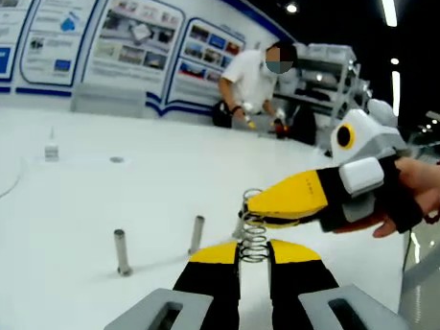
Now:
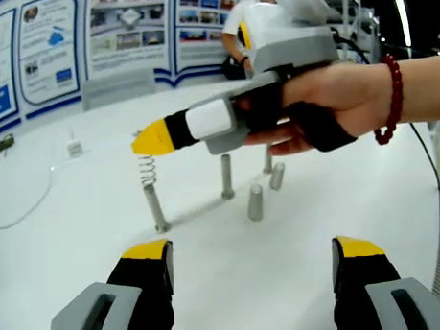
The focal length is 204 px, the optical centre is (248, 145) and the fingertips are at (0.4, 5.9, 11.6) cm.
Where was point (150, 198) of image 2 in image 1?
[118, 242]
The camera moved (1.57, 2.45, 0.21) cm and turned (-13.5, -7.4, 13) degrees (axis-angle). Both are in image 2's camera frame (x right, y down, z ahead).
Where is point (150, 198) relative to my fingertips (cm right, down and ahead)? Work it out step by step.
In image 1: (118, 242)
Lens distortion: too large to triangulate
Estimated depth ≈ 17.4 cm
Right of the camera ≈ -9.4 cm
Down from the camera ≈ 5.0 cm
Offset = (right, down, depth) - fingertips = (-9.4, 5.0, 17.4) - (0.4, 5.9, 11.6) = (-9.8, -0.9, 5.8) cm
Between the fingers? no
